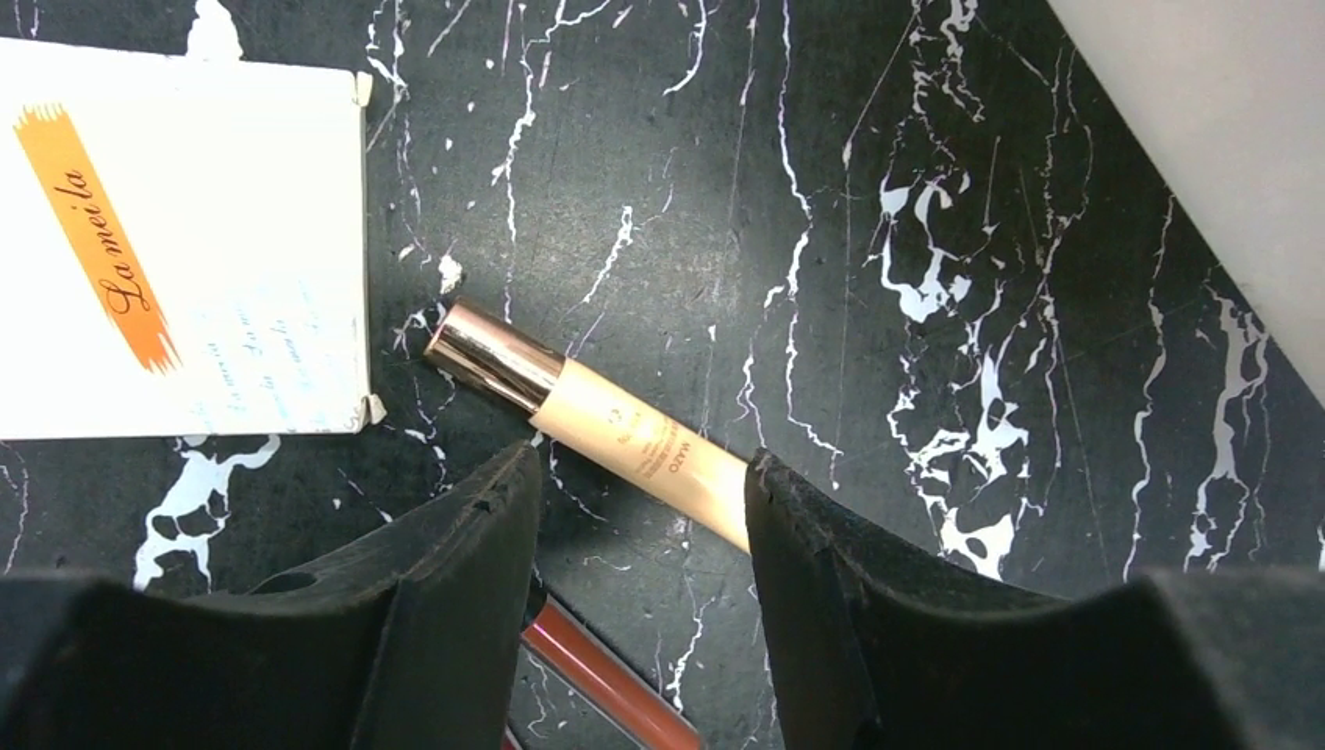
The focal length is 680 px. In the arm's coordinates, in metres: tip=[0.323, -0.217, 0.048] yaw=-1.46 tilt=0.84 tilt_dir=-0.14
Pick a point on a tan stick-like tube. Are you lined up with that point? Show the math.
Tan stick-like tube: pixel (625, 439)
Spot straight below the gripper: (619, 447)
Error right in the picture: about 0.001 m
Error up in the picture: about 0.002 m
Picture right, in the arm's axes = (cos(yaw), sin(yaw)) = (cos(-1.46), sin(-1.46)) = (0.111, -0.994)
Picture up, in the arm's axes = (-sin(yaw), cos(yaw)) = (0.994, 0.111)
Move = error right * picture right + error up * picture up = 0.001 * (0.111, -0.994) + 0.002 * (0.994, 0.111) = (0.002, -0.001) m
Target = tip + move = (0.323, -0.217) + (0.002, -0.001) = (0.325, -0.218) m
Length of the move = sqrt(0.002^2 + (-0.001)^2) = 0.002 m
Lined up (within 0.02 m)? 0.002 < 0.02, so yes
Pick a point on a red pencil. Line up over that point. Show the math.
Red pencil: pixel (600, 682)
Spot straight below the gripper: (619, 447)
Error right in the picture: about -0.004 m
Error up in the picture: about -0.064 m
Picture right, in the arm's axes = (cos(yaw), sin(yaw)) = (cos(-1.46), sin(-1.46)) = (0.111, -0.994)
Picture up, in the arm's axes = (-sin(yaw), cos(yaw)) = (0.994, 0.111)
Move = error right * picture right + error up * picture up = -0.004 * (0.111, -0.994) + (-0.064) * (0.994, 0.111) = (-0.064, -0.003) m
Target = tip + move = (0.323, -0.217) + (-0.064, -0.003) = (0.259, -0.220) m
Length of the move = sqrt((-0.064)^2 + (-0.003)^2) = 0.064 m
Lined up already (within 0.02 m)? 0.064 >= 0.02, so no
